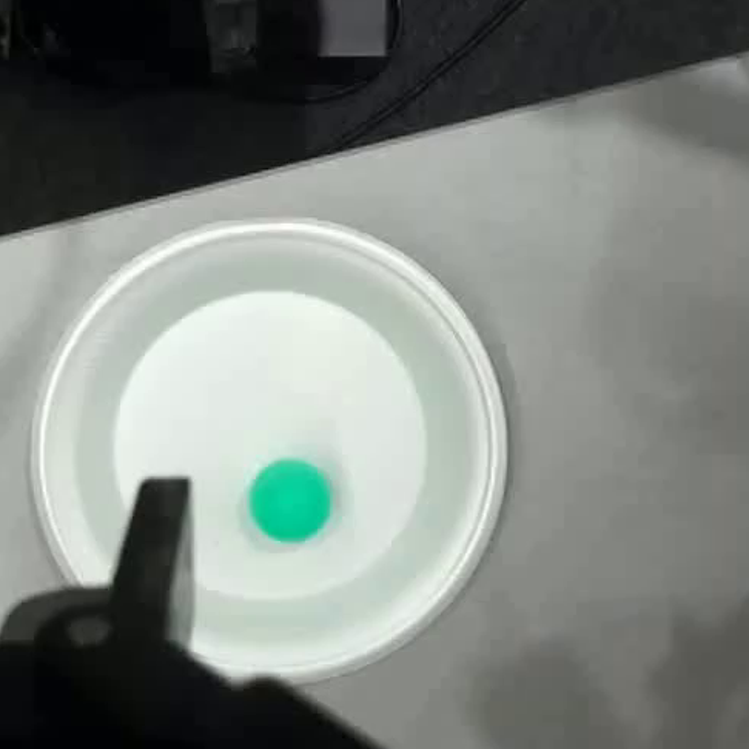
Input: Can I get the width of the green ball?
Output: Approx. 1.5 inches.
Input: How far is the green ball from where the picture was taken?
Output: Approx. 20.7 inches.
